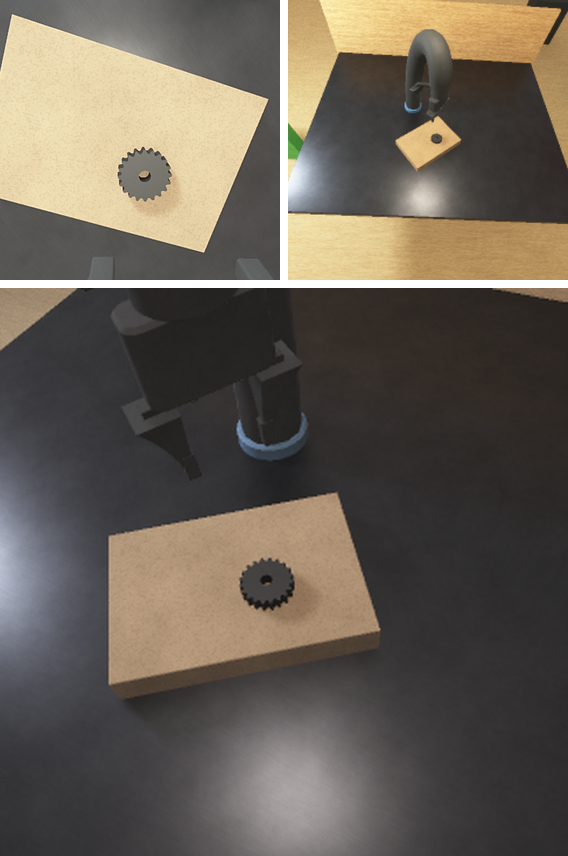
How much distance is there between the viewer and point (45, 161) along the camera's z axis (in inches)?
11.02

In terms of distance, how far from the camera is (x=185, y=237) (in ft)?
1.021

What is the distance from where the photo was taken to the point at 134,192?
0.281m

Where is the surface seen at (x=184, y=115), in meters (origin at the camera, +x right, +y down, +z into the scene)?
(0.044, -0.024, 0.284)

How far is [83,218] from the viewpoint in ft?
0.970

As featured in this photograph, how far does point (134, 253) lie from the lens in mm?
350

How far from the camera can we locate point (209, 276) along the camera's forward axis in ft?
1.201

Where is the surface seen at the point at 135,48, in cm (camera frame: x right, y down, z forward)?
(-0.5, -9.5, 30.2)

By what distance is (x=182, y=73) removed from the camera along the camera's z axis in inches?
10.88

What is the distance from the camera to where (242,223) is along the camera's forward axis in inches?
13.98

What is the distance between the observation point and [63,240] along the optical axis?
1.108 ft

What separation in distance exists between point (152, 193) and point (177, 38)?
0.162 m

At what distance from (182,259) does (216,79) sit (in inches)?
8.74

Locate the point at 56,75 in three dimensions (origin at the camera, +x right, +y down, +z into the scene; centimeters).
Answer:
(-7.8, -6.1, 26.5)
